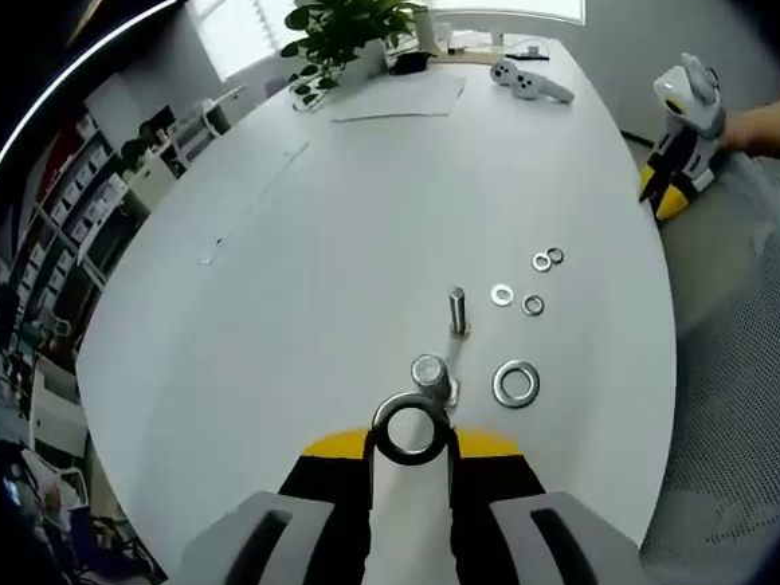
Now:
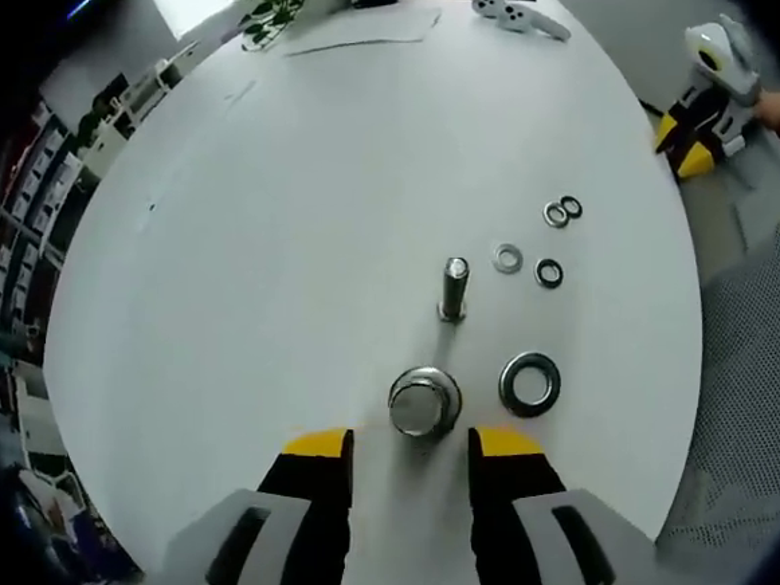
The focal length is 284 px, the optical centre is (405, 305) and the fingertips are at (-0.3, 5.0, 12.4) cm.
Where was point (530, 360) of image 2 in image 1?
[517, 366]
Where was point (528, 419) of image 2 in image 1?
[513, 410]
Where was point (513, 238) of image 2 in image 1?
[506, 279]
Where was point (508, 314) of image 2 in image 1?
[500, 334]
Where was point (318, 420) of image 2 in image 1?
[340, 422]
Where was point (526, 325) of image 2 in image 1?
[514, 341]
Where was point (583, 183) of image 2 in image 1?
[568, 233]
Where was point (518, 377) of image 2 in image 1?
[507, 378]
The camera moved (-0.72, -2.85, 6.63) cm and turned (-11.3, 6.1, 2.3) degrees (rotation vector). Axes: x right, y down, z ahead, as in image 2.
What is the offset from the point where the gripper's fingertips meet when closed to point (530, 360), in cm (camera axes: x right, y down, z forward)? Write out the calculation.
Same point in image 1: (517, 366)
Lens distortion: small
Without the rotation = (517, 366) rotated by (11.3, -6.1, -2.3) degrees = (483, 304)
Shift in y = 304 - 360 = -56 px
Pixels from centre = 304 - 305 = -1 px
Depth = (focal length * move down - pixels from centre * move ahead) / shift = (284 * (-2.85) - (-1) * 6.63) / (-56) = (-809.4 - (-6.63)) / (-56) = -802.77 / (-56) = 14.3 cm
Right of the camera ≈ 6.9 cm
Down from the camera ≈ 3.0 cm
Offset = (right, down, depth) - fingertips = (6.9, 3.0, 14.3) - (-0.3, 5.0, 12.4) = (7.2, -2.0, 1.9) cm
Is that point where the fingertips would close? no
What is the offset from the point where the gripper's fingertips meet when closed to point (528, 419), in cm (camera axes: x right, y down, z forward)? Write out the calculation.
Same point in image 1: (513, 410)
Lens distortion: large, but it mostly cancels out here
Without the rotation = (513, 410) rotated by (11.3, -6.1, -2.3) degrees = (478, 344)
Shift in y = 344 - 419 = -75 px
Pixels from centre = 344 - 305 = 39 px
Depth = (focal length * move down - pixels from centre * move ahead) / shift = (284 * (-2.85) - 39 * 6.63) / (-75) = (-809.4 - 258.57) / (-75) = -1067.97 / (-75) = 14.2 cm
Right of the camera ≈ 7.1 cm
Down from the camera ≈ 6.6 cm
Offset = (right, down, depth) - fingertips = (7.1, 6.6, 14.2) - (-0.3, 5.0, 12.4) = (7.4, 1.6, 1.8) cm
Is that point where the fingertips would close? no
